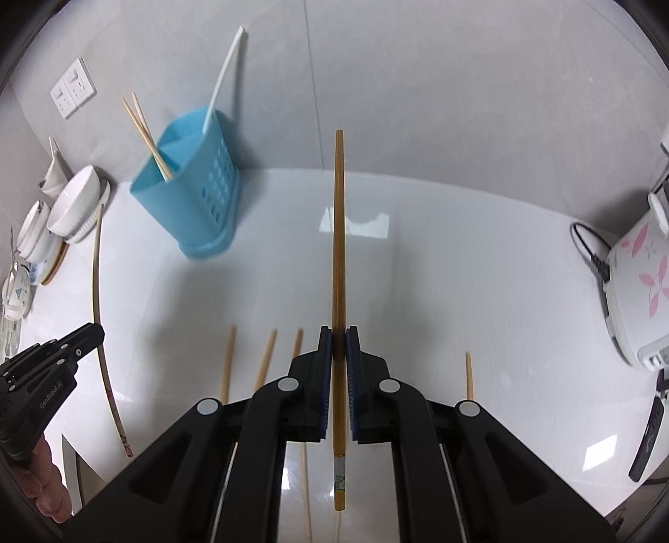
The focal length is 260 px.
**Question:** how far away is the spot at pixel 238,189 from the camera in this shot
Report lengths in cm.
**Answer:** Around 32.9 centimetres.

**Question:** Which one's nearer, the spot at pixel 139,294 or the spot at pixel 503,315?
**Answer:** The spot at pixel 503,315.

**Question:** How far off is the spot at pixel 287,328 from whoever took this picture? Report lengths in cm.
**Answer:** Around 24.9 centimetres.

**Question:** If I drew a straight line from the spot at pixel 136,125 to the spot at pixel 238,189, how long would it be? Report lengths in cm.
**Answer:** Around 17.3 centimetres.

**Question:** What's the camera's distance to the spot at pixel 136,125? Report lengths in cm.
**Answer:** Around 18.8 centimetres.

**Question:** Distance of the spot at pixel 167,271 from the lens? Report lengths in cm.
**Answer:** Around 29.2 centimetres.

**Question:** Determine the distance from the spot at pixel 287,328 to the spot at pixel 167,271. Report lengths in cm.
**Answer:** Around 18.9 centimetres.

